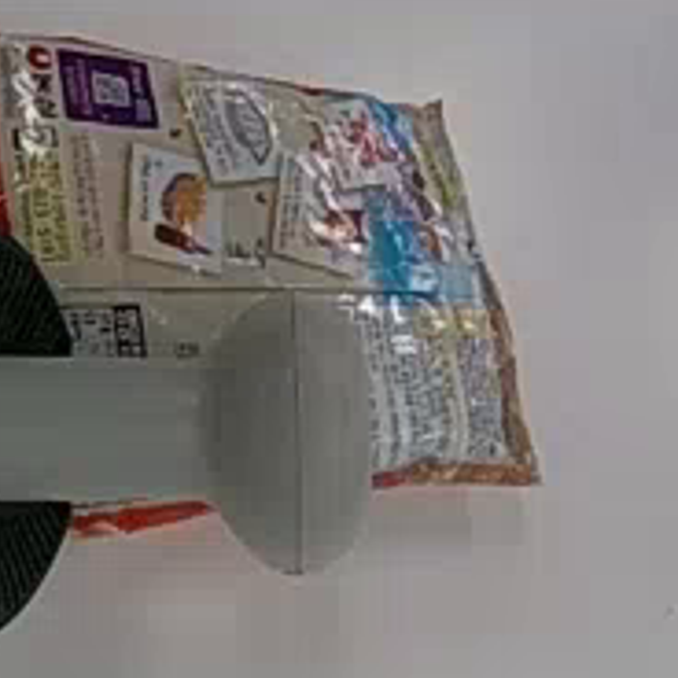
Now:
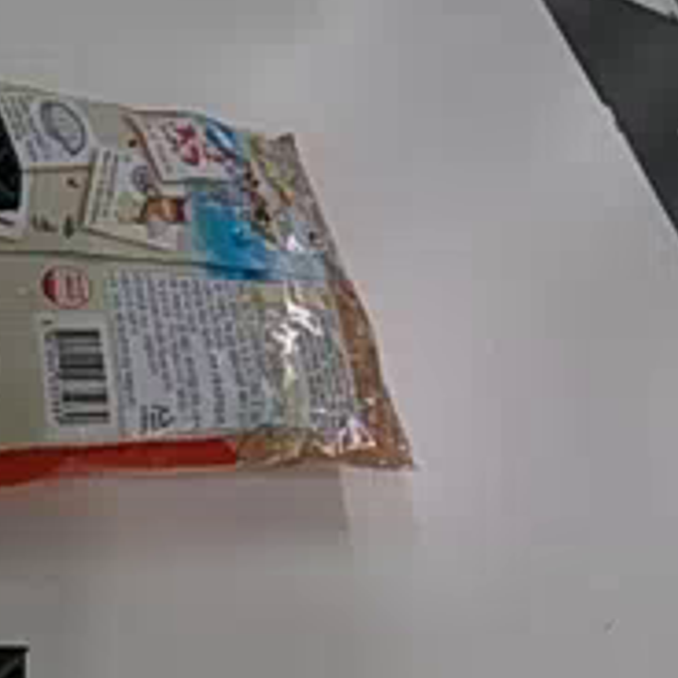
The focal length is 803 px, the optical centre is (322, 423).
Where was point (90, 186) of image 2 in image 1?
[277, 201]
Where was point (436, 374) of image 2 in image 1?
[548, 361]
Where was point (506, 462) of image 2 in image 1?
[601, 454]
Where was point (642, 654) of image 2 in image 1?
out of view
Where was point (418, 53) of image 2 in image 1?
out of view
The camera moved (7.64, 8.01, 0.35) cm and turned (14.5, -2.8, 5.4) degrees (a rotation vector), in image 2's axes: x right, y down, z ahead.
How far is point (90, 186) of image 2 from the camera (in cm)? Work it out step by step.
In image 1: (277, 201)
Lens distortion: small
With the camera's turn undone = (277, 201) rotated by (-14.5, 2.8, -5.4) degrees = (307, 413)
Parallax in y = 413 − 186 = 227 px
Pixels from centre = 413 − 423 = -10 px
Depth = (focal length × move down − pixels from centre × move ahead) ÷ parallax = (803 × 8.01 − (-10) × 0.35) ÷ 227 = (6432.03 − (-3.5)) ÷ 227 = 6435.53 ÷ 227 = 28.4 cm
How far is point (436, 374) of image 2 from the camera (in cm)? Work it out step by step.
In image 1: (548, 361)
Lens distortion: small
With the camera's turn undone = (548, 361) rotated by (-14.5, 2.8, -5.4) degrees = (596, 543)
Parallax in y = 543 − 374 = 169 px
Pixels from centre = 543 − 423 = 120 px
Depth = (focal length × move down − pixels from centre × move ahead) ÷ parallax = (803 × 8.01 − 120 × 0.35) ÷ 169 = (6432.03 − 42) ÷ 169 = 6390.03 ÷ 169 = 37.8 cm
